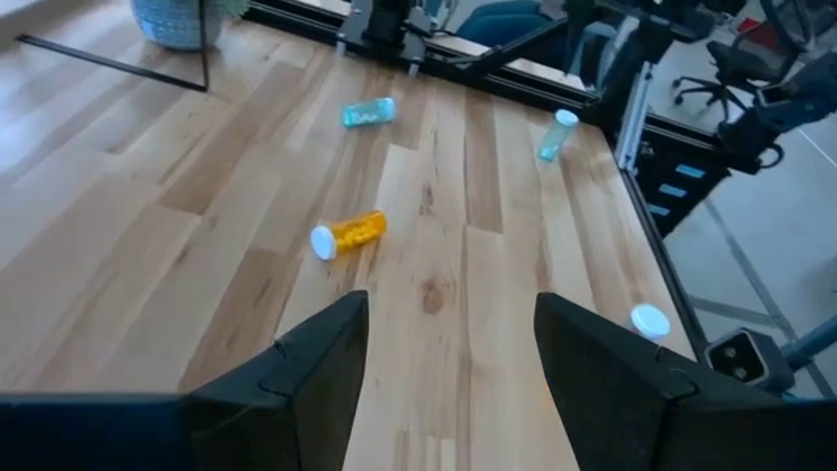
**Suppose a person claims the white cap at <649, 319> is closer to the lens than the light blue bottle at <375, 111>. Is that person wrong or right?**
right

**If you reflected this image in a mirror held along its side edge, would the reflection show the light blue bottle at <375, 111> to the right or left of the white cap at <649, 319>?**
right

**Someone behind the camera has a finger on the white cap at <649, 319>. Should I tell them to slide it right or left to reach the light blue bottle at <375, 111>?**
left

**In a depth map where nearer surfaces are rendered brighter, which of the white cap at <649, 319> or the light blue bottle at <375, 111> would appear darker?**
the light blue bottle

